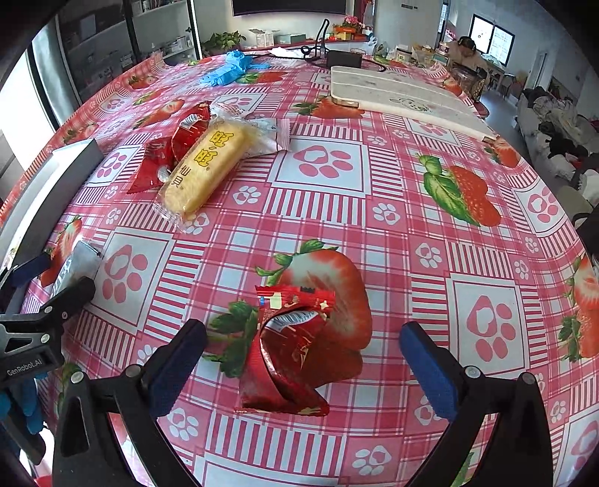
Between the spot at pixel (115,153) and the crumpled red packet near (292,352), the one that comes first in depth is the crumpled red packet near (292,352).
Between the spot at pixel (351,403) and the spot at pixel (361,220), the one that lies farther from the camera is the spot at pixel (361,220).
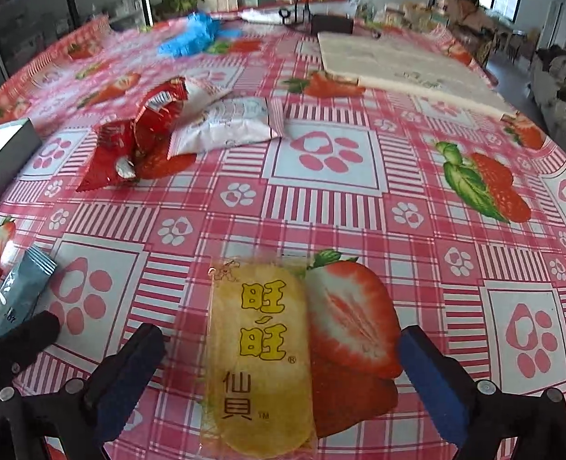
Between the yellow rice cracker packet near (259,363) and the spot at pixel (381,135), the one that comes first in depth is the yellow rice cracker packet near (259,363).
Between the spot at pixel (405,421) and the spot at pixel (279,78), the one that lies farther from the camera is the spot at pixel (279,78).
